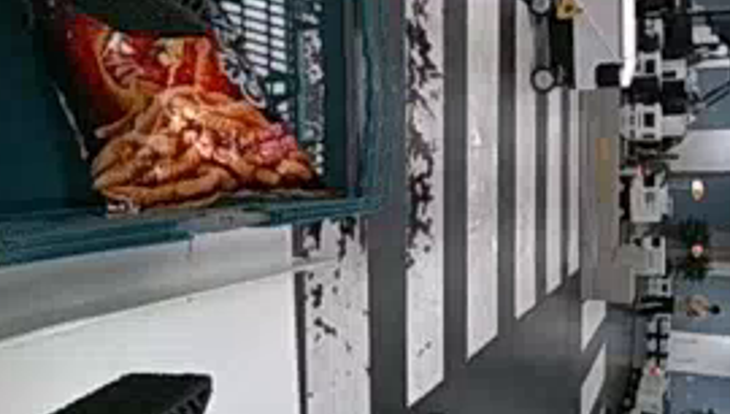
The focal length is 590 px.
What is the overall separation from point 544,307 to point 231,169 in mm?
4806

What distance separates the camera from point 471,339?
3273 millimetres

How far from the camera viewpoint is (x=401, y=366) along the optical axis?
99.61 inches

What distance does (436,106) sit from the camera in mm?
2789

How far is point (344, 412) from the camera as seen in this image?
7.062 ft

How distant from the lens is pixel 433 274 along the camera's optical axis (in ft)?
9.216

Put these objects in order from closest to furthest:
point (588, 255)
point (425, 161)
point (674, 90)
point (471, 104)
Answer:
point (425, 161)
point (471, 104)
point (588, 255)
point (674, 90)

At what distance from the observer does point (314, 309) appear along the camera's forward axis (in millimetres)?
1976

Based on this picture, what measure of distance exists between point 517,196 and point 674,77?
629.9 cm

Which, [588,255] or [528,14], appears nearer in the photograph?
[528,14]

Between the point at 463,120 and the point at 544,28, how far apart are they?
2.036 meters

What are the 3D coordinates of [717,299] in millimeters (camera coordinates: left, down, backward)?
(-8389, 2200, -13046)

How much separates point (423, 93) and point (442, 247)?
2.503ft

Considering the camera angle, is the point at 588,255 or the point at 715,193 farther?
the point at 715,193

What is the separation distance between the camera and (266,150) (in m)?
0.409

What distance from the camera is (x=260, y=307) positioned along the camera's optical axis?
0.593 meters

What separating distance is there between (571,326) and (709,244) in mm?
9492

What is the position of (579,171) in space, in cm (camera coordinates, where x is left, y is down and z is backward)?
(-231.1, -37.8, -608.0)

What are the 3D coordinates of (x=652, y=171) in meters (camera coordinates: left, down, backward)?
(-4.438, -0.543, -8.584)

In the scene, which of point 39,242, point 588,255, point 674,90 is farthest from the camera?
point 674,90

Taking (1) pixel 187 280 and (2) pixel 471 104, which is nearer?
(1) pixel 187 280

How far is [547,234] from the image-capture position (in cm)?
481.7

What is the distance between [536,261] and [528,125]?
1083 mm
